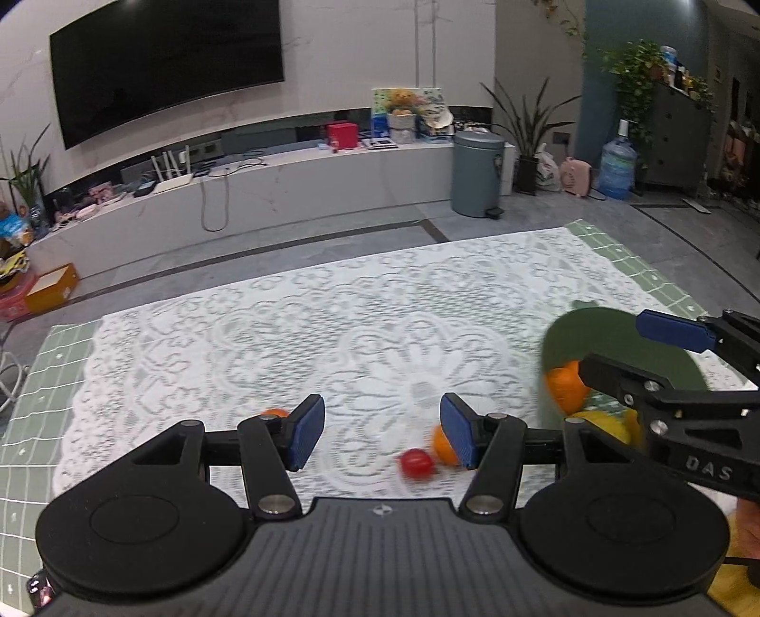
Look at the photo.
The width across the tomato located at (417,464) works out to 0.029 m.
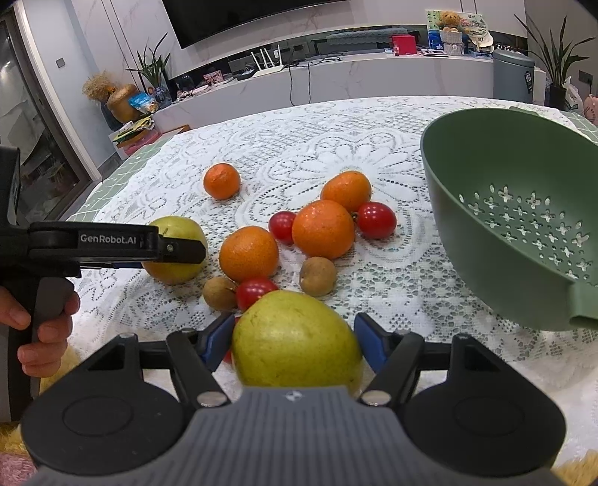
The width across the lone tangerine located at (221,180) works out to 0.044 m.
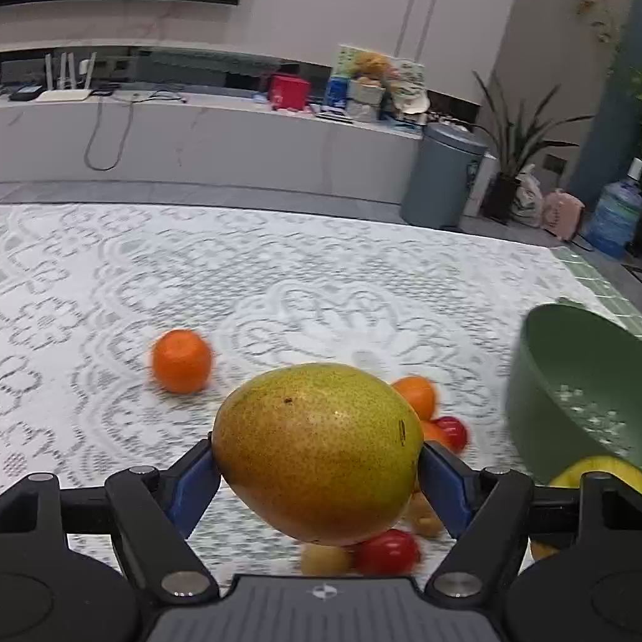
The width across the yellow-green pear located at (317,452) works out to 0.060 m.
